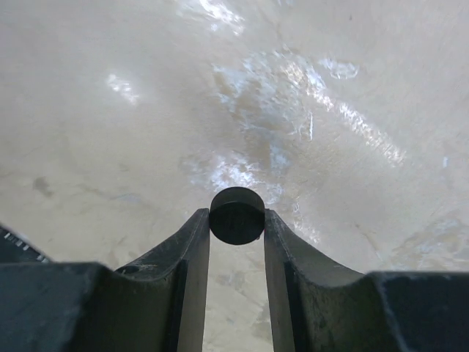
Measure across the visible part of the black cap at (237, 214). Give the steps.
True size ≈ 3.0 cm
Endpoints: (237, 187), (237, 245)
Apparent size = 245 − 187 = 58 px
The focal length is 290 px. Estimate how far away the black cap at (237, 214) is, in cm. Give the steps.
Distance from the camera = focal length × true size / apparent size = 290 × 3.0 / 58 = 15.0 cm
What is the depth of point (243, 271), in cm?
28.6
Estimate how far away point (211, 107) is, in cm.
24.8
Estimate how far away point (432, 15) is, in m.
0.212
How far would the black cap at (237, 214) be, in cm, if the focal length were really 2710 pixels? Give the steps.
Distance from the camera = focal length × true size / apparent size = 2710 × 3.0 / 58 = 140.2 cm
